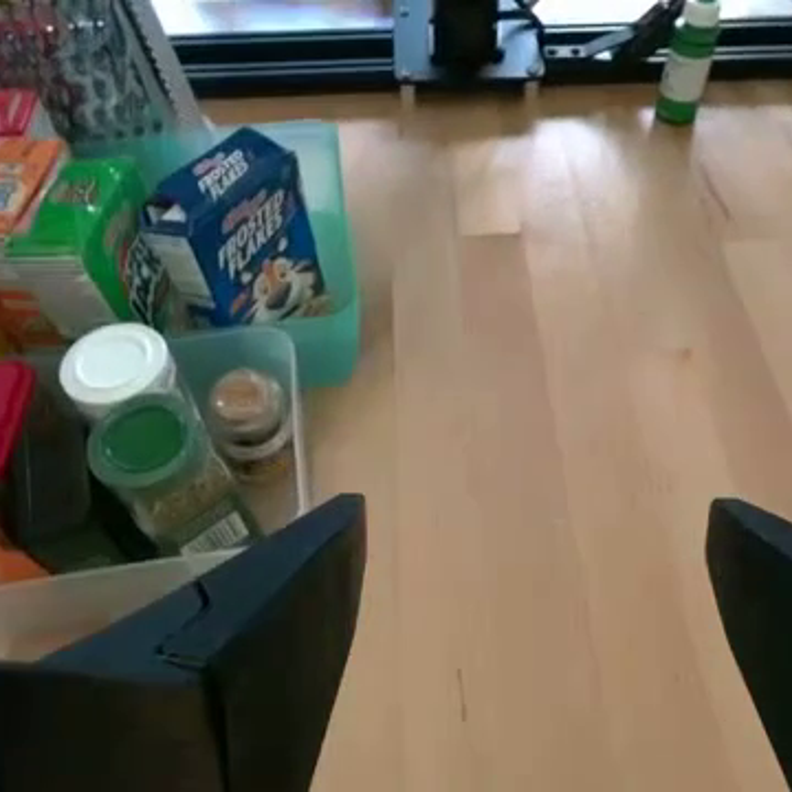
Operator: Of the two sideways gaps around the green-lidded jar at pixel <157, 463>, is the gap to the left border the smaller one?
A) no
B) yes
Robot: B
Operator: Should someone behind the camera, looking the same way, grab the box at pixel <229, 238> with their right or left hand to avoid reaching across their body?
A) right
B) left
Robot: B
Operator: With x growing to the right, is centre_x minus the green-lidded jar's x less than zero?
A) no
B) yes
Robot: A
